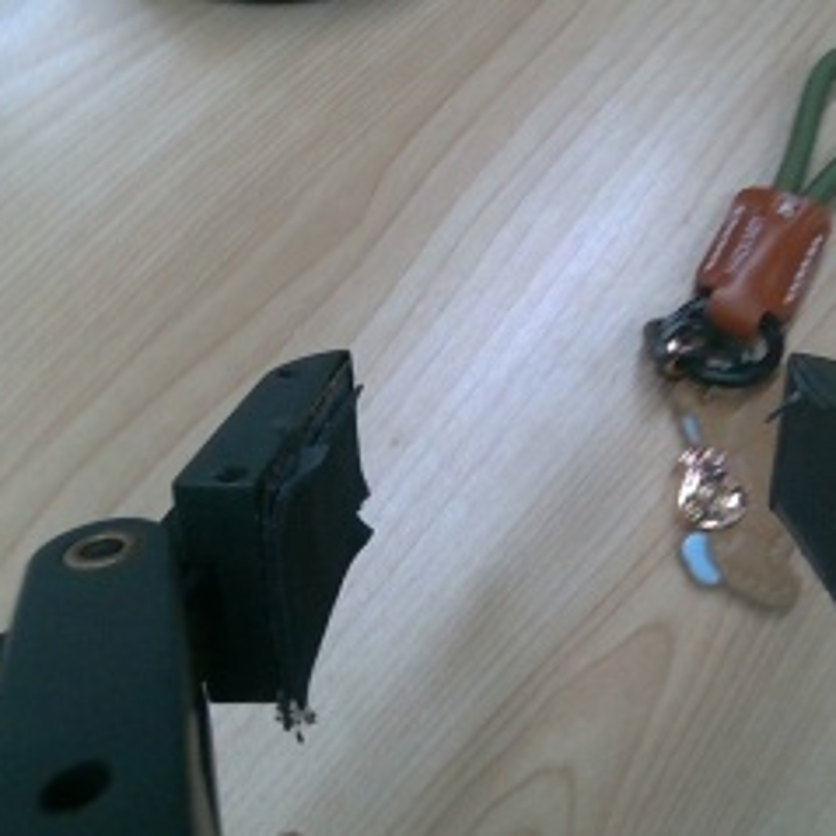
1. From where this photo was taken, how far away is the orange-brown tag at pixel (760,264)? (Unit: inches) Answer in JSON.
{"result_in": 7.4}
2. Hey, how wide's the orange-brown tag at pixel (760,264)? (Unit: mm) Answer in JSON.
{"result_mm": 25}
